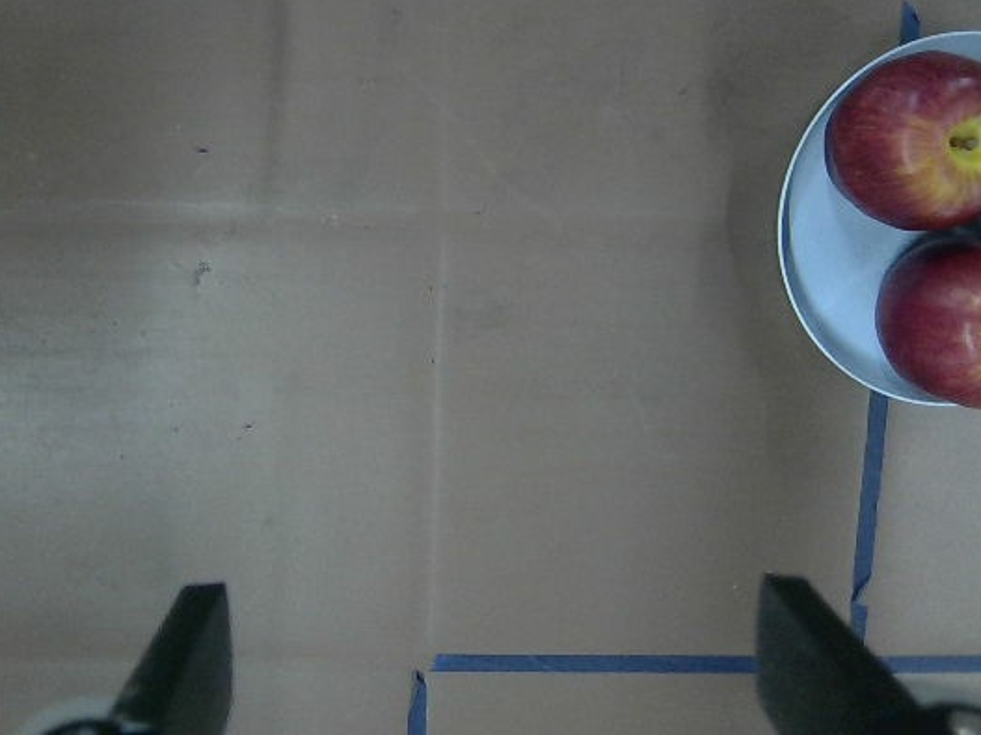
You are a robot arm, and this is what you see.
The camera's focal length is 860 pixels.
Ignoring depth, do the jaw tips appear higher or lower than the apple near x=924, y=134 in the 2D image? lower
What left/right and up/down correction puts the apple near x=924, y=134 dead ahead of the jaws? right 199 mm, up 104 mm
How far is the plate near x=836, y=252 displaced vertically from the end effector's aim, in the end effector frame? up 51 mm
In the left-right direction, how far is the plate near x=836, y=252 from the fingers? right 194 mm
